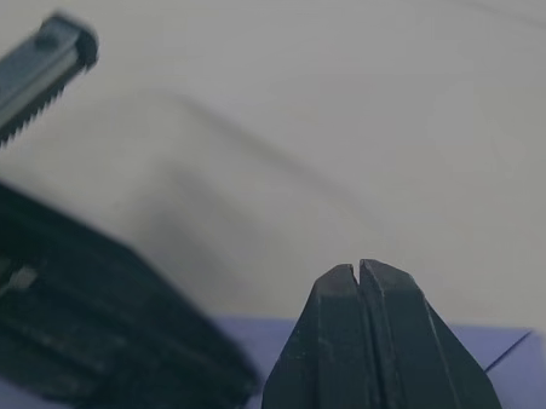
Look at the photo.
- closest between the surface at (300, 350) and the surface at (280, 150): the surface at (300, 350)
- depth to the surface at (224, 381): 9.0 centimeters
- distance from camera to the surface at (165, 208): 16.1 centimeters
